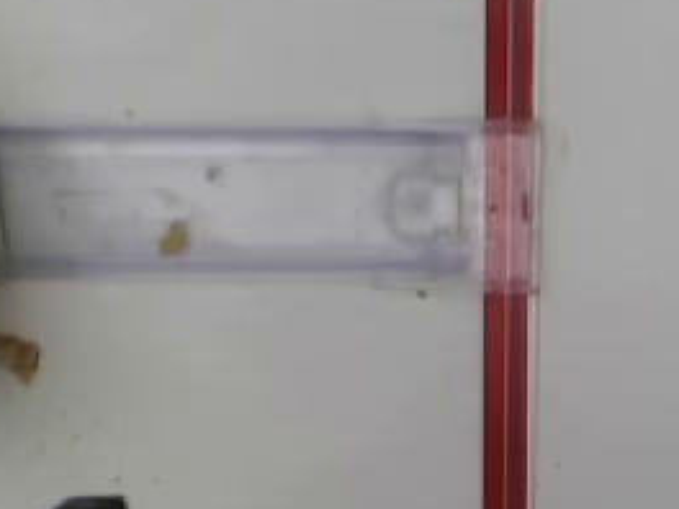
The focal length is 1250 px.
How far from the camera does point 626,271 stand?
27.1cm

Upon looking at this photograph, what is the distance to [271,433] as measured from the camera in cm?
29.0

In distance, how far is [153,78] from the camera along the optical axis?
0.268 m

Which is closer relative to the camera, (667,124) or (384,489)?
(667,124)

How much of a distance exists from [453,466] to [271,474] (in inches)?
1.67

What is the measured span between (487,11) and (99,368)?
11.8 cm

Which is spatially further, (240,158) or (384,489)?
(384,489)

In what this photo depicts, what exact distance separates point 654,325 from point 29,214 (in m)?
0.139

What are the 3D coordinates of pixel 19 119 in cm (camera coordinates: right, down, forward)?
(-6.7, -2.9, 27.3)

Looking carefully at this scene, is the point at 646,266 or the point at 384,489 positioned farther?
the point at 384,489

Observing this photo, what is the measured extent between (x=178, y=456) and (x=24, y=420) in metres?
0.036

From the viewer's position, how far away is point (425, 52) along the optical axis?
0.856 ft

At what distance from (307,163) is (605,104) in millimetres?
65

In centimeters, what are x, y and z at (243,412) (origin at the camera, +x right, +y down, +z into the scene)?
(-2.2, 3.6, 29.0)

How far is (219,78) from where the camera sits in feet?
0.874

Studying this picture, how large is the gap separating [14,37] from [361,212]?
0.264 feet

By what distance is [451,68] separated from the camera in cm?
26.1

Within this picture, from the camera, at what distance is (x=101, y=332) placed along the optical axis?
28.7cm

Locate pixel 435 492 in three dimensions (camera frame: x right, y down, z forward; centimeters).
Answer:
(2.2, 5.5, 29.2)

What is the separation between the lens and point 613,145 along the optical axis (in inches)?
10.36

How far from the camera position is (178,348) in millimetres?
286
